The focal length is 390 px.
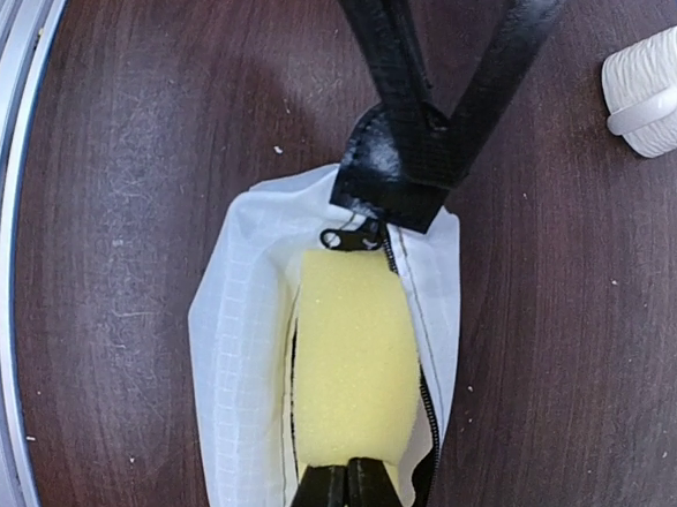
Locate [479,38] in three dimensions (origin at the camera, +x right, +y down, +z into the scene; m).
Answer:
(0.102, -0.155, 0.241)

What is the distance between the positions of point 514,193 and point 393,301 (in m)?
0.172

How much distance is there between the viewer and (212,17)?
0.203m

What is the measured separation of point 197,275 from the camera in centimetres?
19.5

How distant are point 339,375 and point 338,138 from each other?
15.6 centimetres

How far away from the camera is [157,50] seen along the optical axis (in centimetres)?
19.5

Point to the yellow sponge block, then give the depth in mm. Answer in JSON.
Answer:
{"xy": [351, 349], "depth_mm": 94}

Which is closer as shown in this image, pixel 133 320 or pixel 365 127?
pixel 365 127

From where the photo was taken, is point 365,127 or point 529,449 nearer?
point 365,127

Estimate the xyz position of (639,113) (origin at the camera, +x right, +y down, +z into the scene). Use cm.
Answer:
(21.4, -9.8, 20.8)

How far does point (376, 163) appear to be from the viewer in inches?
4.19

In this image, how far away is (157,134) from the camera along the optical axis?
19.4 cm

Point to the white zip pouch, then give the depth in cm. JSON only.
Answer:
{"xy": [242, 315], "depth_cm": 11.3}

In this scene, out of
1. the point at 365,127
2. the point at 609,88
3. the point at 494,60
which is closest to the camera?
the point at 494,60

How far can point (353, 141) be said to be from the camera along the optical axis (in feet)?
0.352

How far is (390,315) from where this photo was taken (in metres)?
0.105

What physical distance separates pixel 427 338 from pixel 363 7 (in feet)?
0.298

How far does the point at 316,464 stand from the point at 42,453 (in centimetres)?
20.9

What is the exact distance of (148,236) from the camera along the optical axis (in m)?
0.190
